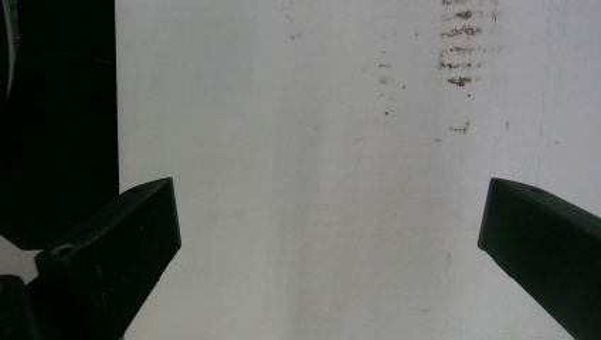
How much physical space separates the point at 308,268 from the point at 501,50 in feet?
0.674

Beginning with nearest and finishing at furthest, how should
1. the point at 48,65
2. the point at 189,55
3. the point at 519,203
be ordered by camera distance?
1. the point at 519,203
2. the point at 189,55
3. the point at 48,65

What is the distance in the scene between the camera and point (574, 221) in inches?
2.64

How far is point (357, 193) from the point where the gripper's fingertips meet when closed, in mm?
112

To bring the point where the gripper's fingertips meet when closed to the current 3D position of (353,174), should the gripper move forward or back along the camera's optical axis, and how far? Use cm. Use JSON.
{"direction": "forward", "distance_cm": 10.6}

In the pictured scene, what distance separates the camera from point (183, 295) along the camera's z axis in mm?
223

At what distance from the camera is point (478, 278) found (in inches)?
8.91

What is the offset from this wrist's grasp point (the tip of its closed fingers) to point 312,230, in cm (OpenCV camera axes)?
(0.0, 3.7, 10.9)

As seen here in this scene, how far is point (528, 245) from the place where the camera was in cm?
7.9

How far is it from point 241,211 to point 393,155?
0.115 meters

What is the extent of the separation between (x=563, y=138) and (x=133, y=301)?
277 mm

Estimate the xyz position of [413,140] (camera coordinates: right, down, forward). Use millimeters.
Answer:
(80, -20, 217)

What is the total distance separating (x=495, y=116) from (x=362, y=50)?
0.347ft

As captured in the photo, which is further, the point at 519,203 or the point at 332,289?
the point at 332,289

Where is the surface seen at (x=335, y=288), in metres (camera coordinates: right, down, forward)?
(0.026, 0.087, 0.225)

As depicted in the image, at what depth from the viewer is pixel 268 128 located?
0.215 m

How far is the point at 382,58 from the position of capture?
0.212 metres

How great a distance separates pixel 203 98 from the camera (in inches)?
8.36

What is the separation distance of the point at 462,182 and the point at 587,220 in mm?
161

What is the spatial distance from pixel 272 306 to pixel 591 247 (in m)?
0.199

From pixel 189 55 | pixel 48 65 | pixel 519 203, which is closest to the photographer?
pixel 519 203

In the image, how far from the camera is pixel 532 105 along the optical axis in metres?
0.217

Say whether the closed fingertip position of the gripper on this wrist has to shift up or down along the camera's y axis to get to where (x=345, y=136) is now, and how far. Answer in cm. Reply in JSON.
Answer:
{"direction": "up", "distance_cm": 3.0}

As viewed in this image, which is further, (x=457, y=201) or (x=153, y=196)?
(x=457, y=201)

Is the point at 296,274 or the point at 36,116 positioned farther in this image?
the point at 36,116

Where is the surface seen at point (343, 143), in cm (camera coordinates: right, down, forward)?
(3.1, -1.8, 21.6)

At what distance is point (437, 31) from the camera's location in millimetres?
211
